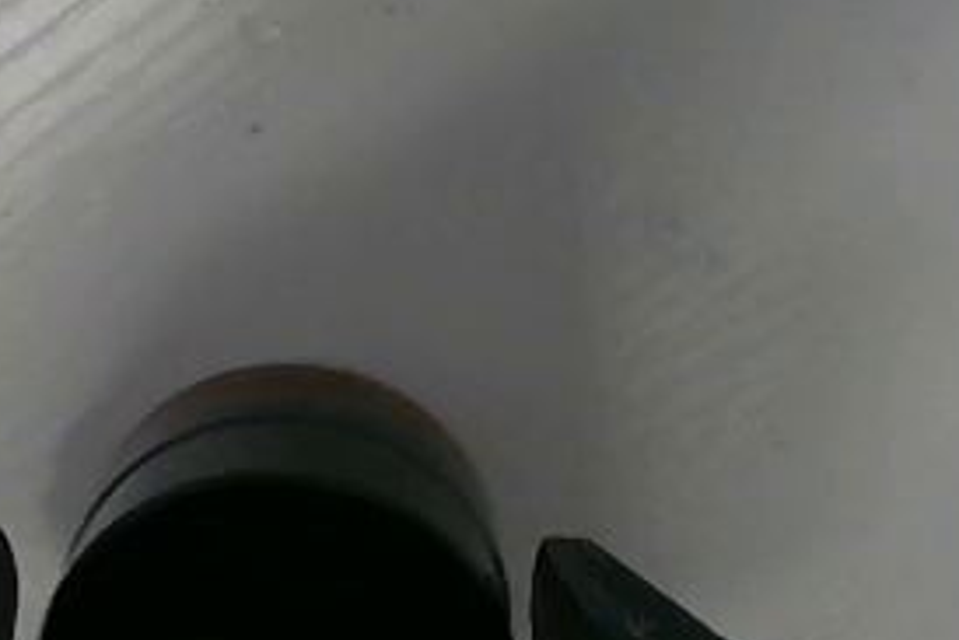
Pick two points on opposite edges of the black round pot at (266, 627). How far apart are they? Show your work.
Physical size: about 4.7 cm
Endpoints: (47, 627), (509, 627)
Size in pixels = 509 - 47 = 462 px
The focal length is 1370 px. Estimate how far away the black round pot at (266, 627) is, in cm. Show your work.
Distance = focal length * physical size / size in pixels = 1370 * 4.7 / 462 = 13.9 cm
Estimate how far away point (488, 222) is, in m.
0.151
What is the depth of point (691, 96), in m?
0.147
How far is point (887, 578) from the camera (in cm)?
16.5
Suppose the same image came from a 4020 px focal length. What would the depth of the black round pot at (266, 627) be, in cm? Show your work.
Distance = focal length * physical size / size in pixels = 4020 * 4.7 / 462 = 40.9 cm
